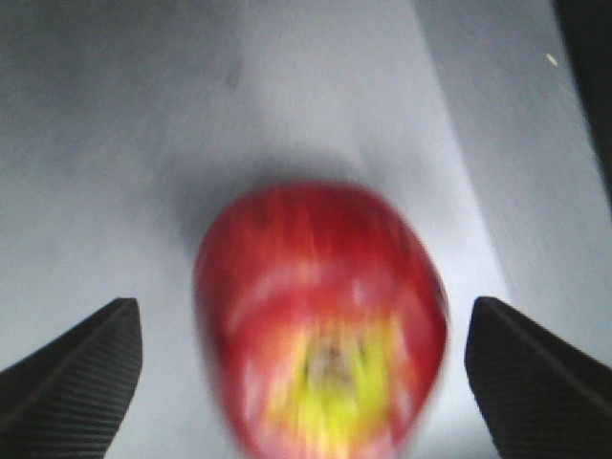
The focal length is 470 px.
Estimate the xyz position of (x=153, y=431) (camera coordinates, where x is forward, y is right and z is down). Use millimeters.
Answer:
(192, -61, 86)

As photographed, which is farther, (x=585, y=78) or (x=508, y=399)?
(x=585, y=78)

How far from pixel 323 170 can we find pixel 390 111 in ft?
0.106

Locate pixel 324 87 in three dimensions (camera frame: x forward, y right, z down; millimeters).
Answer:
(170, 7, -47)

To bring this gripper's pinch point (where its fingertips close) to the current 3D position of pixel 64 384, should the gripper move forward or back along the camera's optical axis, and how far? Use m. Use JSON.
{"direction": "back", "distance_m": 0.037}

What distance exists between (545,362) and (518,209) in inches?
3.98

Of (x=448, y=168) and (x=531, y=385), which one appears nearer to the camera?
(x=531, y=385)

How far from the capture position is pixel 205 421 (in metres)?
0.191

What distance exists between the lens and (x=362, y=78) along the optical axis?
0.557 feet

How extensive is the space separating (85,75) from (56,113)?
0.017 m

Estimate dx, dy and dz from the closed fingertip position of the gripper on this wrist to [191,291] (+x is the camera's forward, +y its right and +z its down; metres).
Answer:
(0.062, -0.044, -0.002)

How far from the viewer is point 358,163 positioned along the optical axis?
175 mm

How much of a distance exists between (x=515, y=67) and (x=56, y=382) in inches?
6.59

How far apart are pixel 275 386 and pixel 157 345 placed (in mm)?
90

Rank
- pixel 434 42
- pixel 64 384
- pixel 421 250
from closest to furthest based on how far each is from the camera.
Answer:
pixel 64 384, pixel 421 250, pixel 434 42

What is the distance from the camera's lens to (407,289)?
0.115 m

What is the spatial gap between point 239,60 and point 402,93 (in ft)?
0.194

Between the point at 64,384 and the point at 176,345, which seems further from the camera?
the point at 176,345

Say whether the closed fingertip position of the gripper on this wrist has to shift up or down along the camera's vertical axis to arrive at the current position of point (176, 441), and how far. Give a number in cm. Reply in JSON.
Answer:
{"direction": "down", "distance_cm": 5.9}

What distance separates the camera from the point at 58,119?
0.564ft

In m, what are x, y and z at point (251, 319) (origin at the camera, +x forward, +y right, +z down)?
(0.110, -0.012, 0.024)

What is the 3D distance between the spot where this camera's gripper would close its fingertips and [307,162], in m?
0.074

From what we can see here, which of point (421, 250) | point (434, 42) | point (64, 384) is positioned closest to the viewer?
point (64, 384)

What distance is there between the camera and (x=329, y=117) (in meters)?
0.172

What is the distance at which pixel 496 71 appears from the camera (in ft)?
0.556

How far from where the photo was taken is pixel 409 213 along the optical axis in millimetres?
178

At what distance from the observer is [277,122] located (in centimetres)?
17.2
